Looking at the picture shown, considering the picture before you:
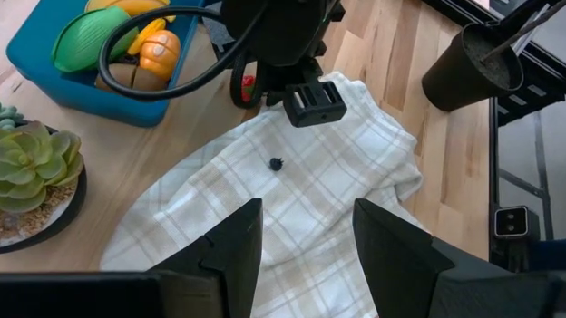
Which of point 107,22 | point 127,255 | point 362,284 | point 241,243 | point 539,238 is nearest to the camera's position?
point 241,243

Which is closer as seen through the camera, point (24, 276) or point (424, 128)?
point (24, 276)

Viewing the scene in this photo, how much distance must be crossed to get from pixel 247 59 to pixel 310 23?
0.099 m

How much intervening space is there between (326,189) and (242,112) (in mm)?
140

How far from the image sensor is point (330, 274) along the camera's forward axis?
32.7cm

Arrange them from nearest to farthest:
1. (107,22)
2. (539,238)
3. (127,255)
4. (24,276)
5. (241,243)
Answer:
1. (24,276)
2. (241,243)
3. (127,255)
4. (107,22)
5. (539,238)

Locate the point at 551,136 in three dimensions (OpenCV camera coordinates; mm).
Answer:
(2129, -179, 2275)

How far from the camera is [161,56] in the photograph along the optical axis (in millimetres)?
320

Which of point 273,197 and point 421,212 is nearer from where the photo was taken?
point 273,197

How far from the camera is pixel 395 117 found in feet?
1.506

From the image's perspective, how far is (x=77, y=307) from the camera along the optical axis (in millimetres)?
35

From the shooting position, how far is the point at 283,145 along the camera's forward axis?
13.48 inches

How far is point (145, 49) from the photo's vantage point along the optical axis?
0.320m

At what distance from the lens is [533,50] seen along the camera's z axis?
2.200 feet

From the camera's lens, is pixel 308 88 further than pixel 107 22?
No

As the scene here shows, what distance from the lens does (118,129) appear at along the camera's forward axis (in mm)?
310

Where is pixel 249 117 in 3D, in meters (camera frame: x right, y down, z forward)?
(-0.041, -0.052, 0.370)

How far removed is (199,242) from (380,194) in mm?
343

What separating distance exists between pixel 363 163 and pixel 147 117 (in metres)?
0.259

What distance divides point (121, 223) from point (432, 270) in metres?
0.279

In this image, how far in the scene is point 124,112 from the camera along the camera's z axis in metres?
0.279

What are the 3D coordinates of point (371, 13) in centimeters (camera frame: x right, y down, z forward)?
(16.2, -26.6, 53.4)

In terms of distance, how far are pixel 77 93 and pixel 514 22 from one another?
0.752 m
